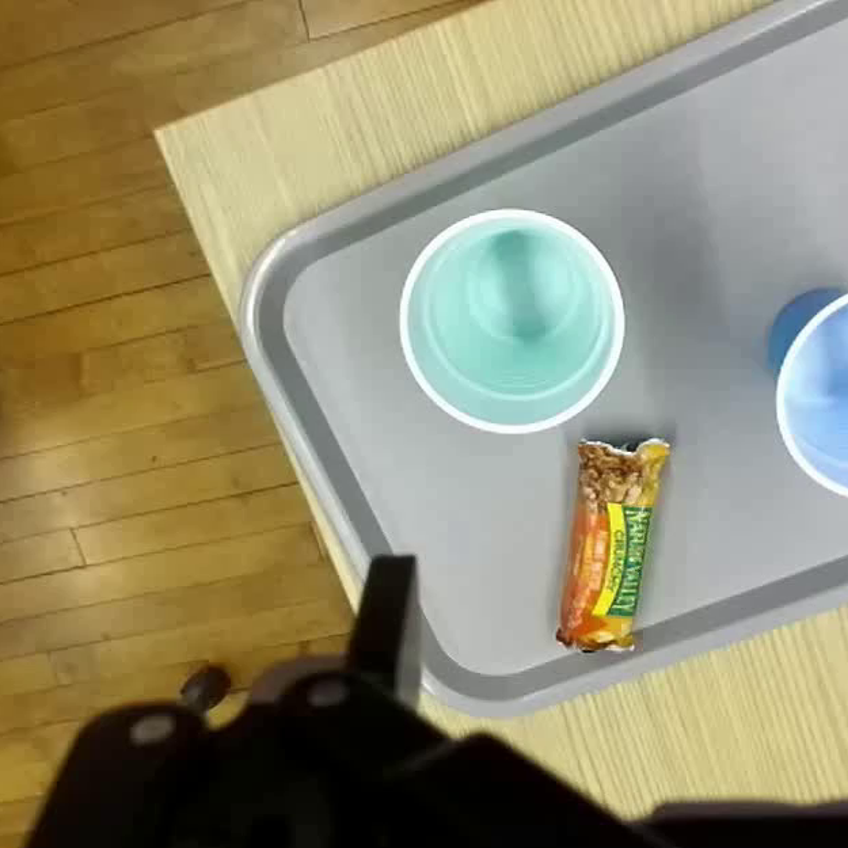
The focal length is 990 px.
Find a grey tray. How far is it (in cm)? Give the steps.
Location: (825, 151)
Opposite edges: (603, 84), (794, 619)
Span in pixels = sqrt((794 - 603)^2 + (619 - 84)^2) = 568 px
Physical span: about 30.3 cm
Distance from the camera = focal length * physical span / span in pixels = 990 * 30.3 / 568 = 52.8 cm
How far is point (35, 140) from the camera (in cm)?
122.5
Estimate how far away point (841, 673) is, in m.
0.584
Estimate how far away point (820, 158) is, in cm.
49.2
